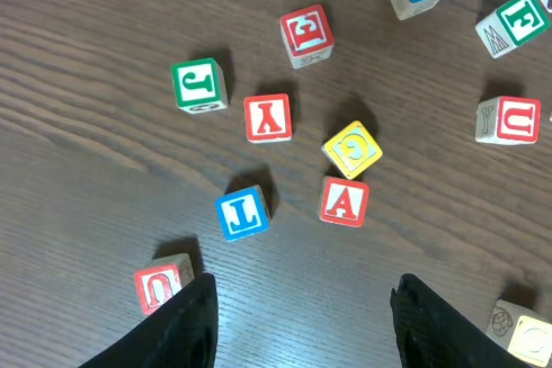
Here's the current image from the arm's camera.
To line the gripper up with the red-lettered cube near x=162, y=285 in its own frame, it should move 0.09m left and 0.11m down.
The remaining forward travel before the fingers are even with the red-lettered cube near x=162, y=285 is 0.12m.
